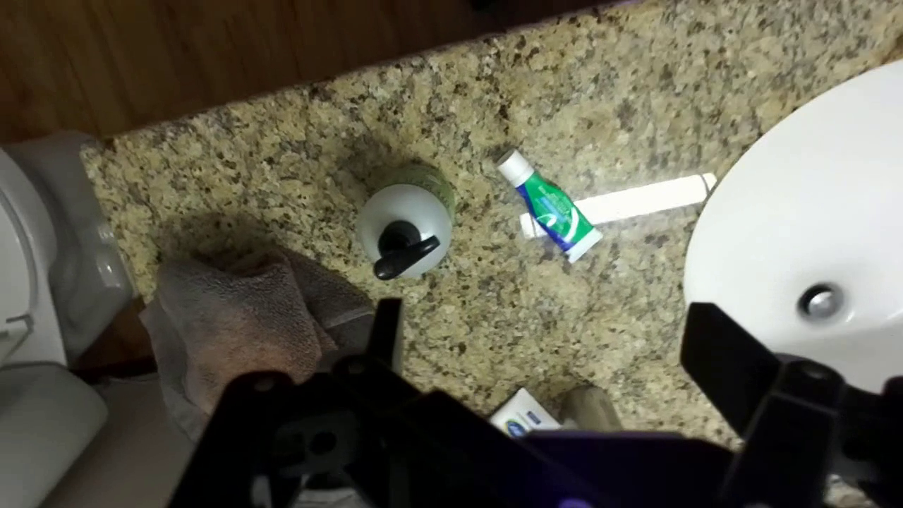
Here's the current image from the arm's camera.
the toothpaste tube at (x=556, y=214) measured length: 12cm
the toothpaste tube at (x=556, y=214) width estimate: 3cm
